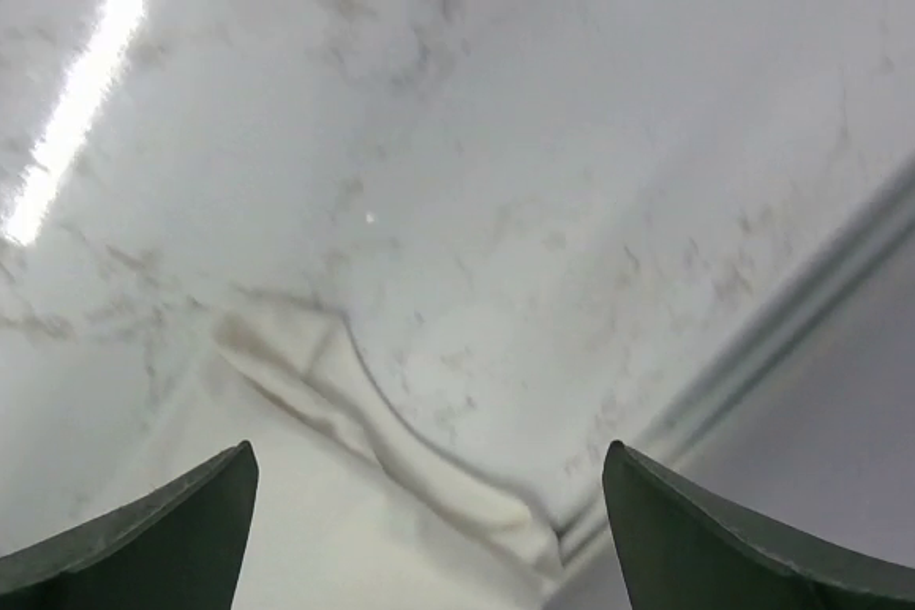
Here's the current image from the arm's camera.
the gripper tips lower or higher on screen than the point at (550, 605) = higher
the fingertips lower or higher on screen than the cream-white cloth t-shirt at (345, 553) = higher
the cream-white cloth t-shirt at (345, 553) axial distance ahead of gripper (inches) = 3.1
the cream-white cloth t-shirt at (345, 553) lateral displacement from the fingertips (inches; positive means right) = -2.0
